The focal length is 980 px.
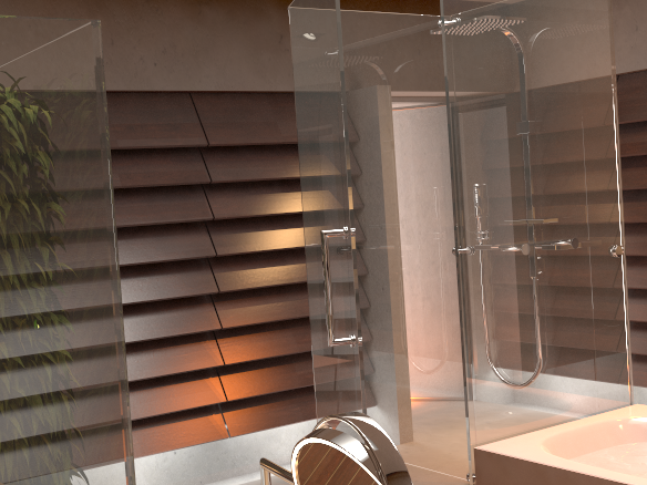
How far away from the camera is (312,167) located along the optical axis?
3821 millimetres

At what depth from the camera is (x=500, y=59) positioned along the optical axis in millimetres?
3542

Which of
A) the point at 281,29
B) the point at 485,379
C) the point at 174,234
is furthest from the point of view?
the point at 281,29

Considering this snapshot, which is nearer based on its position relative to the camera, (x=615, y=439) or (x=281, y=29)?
(x=615, y=439)

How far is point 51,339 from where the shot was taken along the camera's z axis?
2.01 metres

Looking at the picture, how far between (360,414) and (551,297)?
115 inches

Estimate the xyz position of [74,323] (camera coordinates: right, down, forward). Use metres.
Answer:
(-0.52, 0.17, 2.04)

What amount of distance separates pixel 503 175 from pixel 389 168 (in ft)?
3.00

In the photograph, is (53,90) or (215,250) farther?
(215,250)

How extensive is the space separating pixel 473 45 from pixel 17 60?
6.26ft

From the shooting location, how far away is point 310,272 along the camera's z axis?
159 inches

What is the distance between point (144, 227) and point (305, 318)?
1.10 m

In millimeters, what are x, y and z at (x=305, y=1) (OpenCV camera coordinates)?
(-71, -913, 3727)

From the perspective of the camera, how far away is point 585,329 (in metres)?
3.81

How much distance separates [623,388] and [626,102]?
235 cm

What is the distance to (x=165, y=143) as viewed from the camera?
486 cm

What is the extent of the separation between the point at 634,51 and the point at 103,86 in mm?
4318

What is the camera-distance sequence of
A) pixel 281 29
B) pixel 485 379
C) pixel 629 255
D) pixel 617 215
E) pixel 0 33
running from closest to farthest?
1. pixel 0 33
2. pixel 485 379
3. pixel 617 215
4. pixel 281 29
5. pixel 629 255

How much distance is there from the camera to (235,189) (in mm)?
5186

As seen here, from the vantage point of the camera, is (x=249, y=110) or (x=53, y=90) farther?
(x=249, y=110)

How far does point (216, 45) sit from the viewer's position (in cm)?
512

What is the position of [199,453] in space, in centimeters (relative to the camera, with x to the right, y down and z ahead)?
(-65, 112, 516)

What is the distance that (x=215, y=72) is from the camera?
16.8 ft
